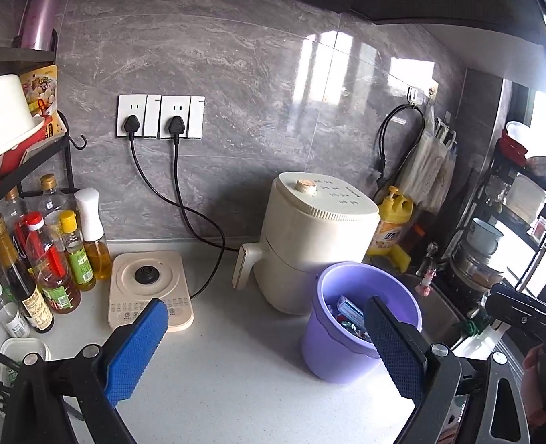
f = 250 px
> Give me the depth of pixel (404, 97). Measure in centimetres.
56.7 cm.
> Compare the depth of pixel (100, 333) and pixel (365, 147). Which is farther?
Pixel (365, 147).
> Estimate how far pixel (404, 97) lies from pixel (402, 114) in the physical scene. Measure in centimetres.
5.1 cm.
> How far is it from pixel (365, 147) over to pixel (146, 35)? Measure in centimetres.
58.5 cm.
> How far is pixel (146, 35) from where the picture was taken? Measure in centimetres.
31.2 cm.
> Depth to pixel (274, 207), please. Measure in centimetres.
46.6 cm.
